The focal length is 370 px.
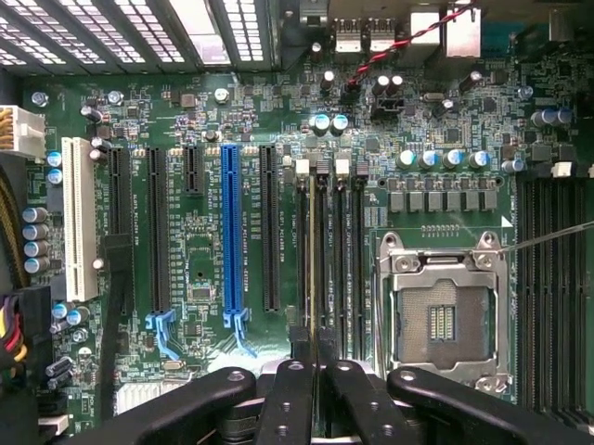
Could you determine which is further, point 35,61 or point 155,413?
point 35,61

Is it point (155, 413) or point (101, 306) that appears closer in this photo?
point (155, 413)

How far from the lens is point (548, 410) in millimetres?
205

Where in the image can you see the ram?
(313, 269)

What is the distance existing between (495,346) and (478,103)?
13.8cm

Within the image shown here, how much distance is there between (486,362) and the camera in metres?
0.20

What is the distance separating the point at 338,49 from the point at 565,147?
13.7cm

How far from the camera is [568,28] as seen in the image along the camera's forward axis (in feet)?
0.60

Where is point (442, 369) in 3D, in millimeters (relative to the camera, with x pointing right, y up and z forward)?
(82, -80, 204)

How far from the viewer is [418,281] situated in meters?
0.20

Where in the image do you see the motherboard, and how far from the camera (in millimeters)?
[203, 139], 203 millimeters

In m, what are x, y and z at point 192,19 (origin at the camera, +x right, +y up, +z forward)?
(-0.043, 0.087, 0.151)

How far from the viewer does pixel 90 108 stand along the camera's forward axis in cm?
19.1

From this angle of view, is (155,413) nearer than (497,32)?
Yes

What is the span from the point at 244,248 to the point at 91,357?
107 millimetres

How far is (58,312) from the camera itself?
0.20 metres

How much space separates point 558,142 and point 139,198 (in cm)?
23.9

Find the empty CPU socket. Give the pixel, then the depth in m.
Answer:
[445,319], 0.206 m

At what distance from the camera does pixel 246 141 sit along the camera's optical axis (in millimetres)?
203

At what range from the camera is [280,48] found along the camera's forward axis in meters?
0.18
